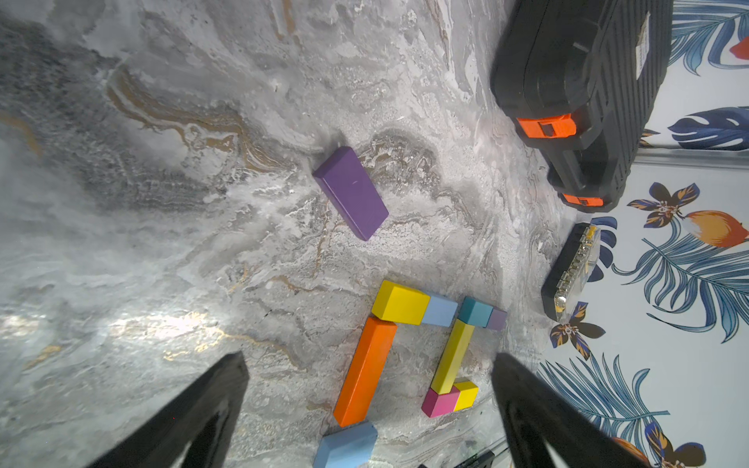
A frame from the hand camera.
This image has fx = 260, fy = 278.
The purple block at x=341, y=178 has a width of 31 millimetres.
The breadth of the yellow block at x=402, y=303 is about 31 millimetres.
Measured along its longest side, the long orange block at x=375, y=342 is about 95 millimetres.
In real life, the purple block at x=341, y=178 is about 60 millimetres long.
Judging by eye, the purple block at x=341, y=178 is 171 millimetres from the camera.
